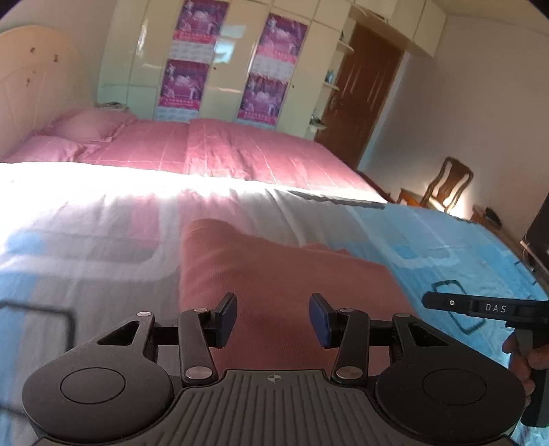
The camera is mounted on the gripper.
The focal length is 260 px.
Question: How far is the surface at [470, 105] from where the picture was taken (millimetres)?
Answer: approximately 1817 millimetres

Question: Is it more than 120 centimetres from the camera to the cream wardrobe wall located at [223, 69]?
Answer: yep

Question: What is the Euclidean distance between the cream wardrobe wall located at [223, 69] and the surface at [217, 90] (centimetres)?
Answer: approximately 20.2 centimetres

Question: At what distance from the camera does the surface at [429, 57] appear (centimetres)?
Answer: approximately 212.1 centimetres

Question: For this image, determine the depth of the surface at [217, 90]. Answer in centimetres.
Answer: approximately 195.7 centimetres

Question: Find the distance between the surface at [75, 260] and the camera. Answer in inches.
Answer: approximately 8.2 inches

